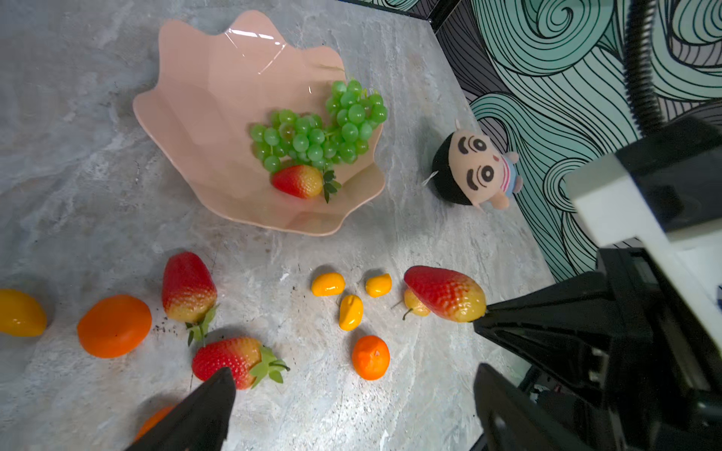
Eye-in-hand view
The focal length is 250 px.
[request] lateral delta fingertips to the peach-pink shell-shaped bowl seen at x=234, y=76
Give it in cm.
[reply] left by 14.3 cm
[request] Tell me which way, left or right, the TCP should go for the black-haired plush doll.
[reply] right
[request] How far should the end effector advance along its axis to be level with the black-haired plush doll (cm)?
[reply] ~30.7 cm
